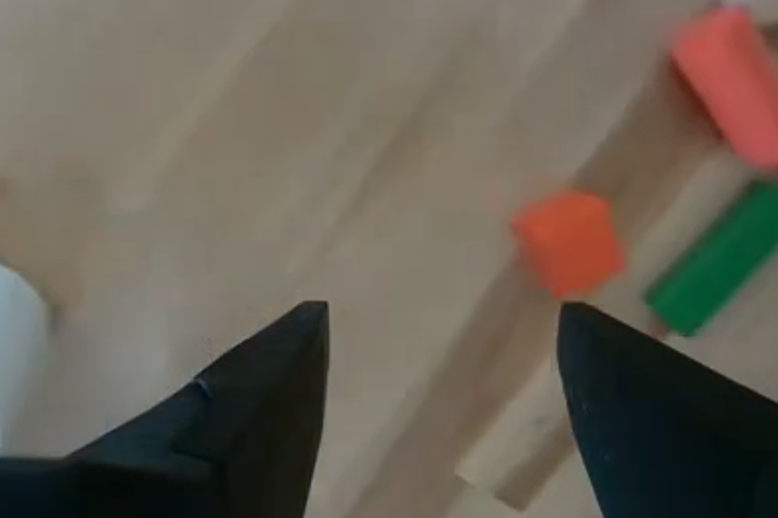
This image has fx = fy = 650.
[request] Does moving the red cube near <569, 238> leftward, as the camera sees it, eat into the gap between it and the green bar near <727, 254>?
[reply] no
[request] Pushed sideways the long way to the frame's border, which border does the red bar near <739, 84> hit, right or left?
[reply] left
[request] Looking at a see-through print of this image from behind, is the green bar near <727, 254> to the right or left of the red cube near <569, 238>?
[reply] left
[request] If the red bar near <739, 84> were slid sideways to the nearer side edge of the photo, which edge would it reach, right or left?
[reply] right
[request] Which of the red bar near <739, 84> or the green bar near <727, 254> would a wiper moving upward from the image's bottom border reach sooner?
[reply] the green bar
